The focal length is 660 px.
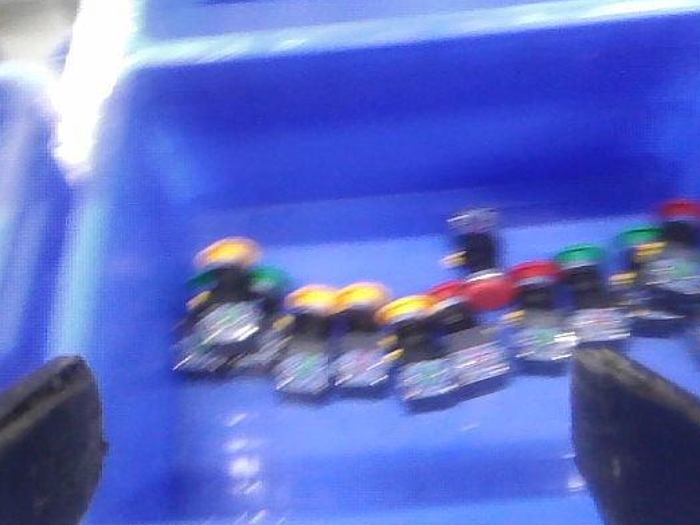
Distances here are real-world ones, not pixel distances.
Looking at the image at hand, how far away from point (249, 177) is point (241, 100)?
0.081 m

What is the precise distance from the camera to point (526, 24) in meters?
0.437

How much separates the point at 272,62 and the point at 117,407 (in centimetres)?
24.0

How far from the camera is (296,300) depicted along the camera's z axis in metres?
0.475

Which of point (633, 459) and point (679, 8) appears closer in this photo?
point (633, 459)

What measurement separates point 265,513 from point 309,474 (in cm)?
3.6

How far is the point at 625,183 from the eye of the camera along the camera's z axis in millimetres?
561

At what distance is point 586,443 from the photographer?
0.322 ft

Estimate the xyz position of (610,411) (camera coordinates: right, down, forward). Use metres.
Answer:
(0.036, 0.020, 0.093)

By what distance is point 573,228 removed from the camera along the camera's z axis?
0.536m

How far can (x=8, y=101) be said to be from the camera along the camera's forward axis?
44.3 centimetres

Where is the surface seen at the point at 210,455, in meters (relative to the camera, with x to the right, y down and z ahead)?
(-0.093, 0.128, 0.439)

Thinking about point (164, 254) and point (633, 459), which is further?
point (164, 254)

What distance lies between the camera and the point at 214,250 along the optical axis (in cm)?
46.1

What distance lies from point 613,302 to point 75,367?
16.99 inches

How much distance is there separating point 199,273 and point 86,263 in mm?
137

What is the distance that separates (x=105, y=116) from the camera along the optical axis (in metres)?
0.402

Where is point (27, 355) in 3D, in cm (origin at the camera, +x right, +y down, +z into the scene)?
(-17.7, 5.1, 36.1)

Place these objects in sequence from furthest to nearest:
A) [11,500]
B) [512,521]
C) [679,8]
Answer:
[679,8], [512,521], [11,500]

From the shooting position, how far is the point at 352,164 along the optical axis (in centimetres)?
52.5

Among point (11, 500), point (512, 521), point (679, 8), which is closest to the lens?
point (11, 500)

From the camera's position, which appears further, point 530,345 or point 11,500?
point 530,345

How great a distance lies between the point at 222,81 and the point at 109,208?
132 mm
